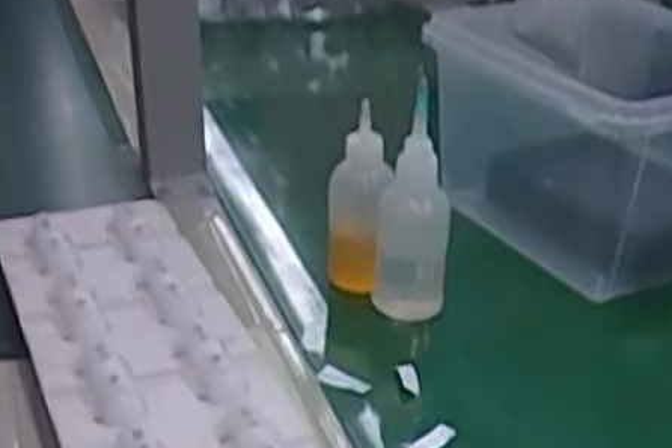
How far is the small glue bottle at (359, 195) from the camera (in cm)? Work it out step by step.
Edge pixels: (369, 98), (337, 289)
Real span ≈ 10.8 cm
Apparent span = √((369 − 337)² + (289 − 98)²) = 194 px
Focal length ≈ 1110 px
Depth = focal length × real span / apparent span = 1110 × 10.8 / 194 = 61.8 cm
